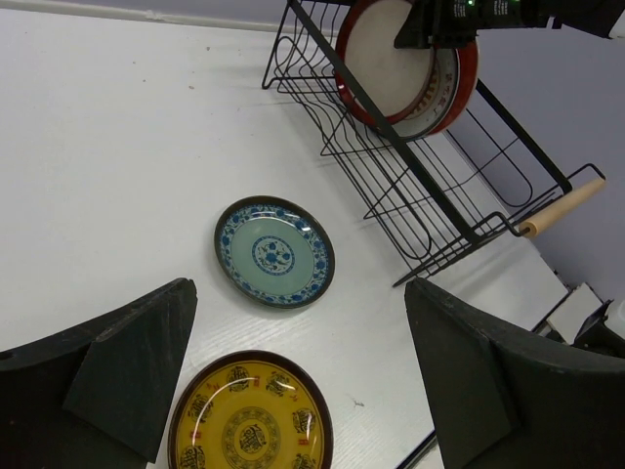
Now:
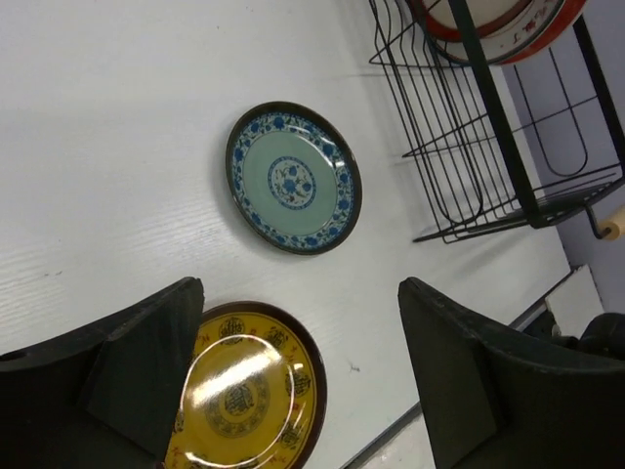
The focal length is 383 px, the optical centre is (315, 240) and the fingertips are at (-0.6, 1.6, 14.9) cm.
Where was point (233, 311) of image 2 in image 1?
[236, 360]
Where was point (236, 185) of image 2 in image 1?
[226, 263]
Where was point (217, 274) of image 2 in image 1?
[218, 334]
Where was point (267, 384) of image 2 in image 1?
[276, 423]
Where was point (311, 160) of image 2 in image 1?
[286, 236]
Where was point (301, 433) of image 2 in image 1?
[314, 465]
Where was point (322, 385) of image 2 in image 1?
[326, 418]
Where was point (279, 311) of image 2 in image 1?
[277, 356]
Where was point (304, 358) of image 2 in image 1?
[306, 395]
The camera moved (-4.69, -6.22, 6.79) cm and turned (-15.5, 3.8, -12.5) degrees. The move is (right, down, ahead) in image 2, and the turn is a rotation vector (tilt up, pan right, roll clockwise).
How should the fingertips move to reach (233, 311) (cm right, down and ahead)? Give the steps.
Match in image 1: (236, 360)
Lens distortion: small
Corrected for the turn = (236, 360) rotated by (15.5, -3.8, 12.5) degrees = (200, 233)
Parallax in y = 233 - 311 = -78 px
Pixels from centre = 233 - 240 = -7 px
Depth = (focal length × move down - pixels from centre × move ahead) / parallax = (383 × (-6.22) - (-7) × 6.79) / (-78) = (-2382.26 - (-47.53)) / (-78) = -2334.73 / (-78) = 29.9 cm
Right of the camera = (x - centre x) × depth / focal length = (233 - 315) × 29.9 / 383 = -6.4 cm
Down from the camera = (y - centre y) × depth / focal length = (311 - 240) × 29.9 / 383 = 5.5 cm
Offset = (right, down, depth) - fingertips = (-6.4, 5.5, 29.9) - (-0.6, 1.6, 14.9) = (-5.8, 3.9, 15.0) cm
If I closed now, would that point be between the fingertips? no
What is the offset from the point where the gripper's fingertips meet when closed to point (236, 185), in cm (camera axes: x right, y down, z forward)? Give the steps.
Match in image 1: (226, 263)
Lens distortion: small
Corrected for the turn = (226, 263) rotated by (15.5, -3.8, 12.5) degrees = (205, 134)
Parallax in y = 134 - 185 = -51 px
Pixels from centre = 134 - 240 = -106 px
Depth = (focal length × move down - pixels from centre × move ahead) / parallax = (383 × (-6.22) - (-106) × 6.79) / (-51) = (-2382.26 - (-719.74)) / (-51) = -1662.52 / (-51) = 32.6 cm
Right of the camera = (x - centre x) × depth / focal length = (236 - 315) × 32.6 / 383 = -6.7 cm
Down from the camera = (y - centre y) × depth / focal length = (185 - 240) × 32.6 / 383 = -4.7 cm
Offset = (right, down, depth) - fingertips = (-6.7, -4.7, 32.6) - (-0.6, 1.6, 14.9) = (-6.1, -6.3, 17.7) cm
If I closed now, would that point be between the fingertips? no
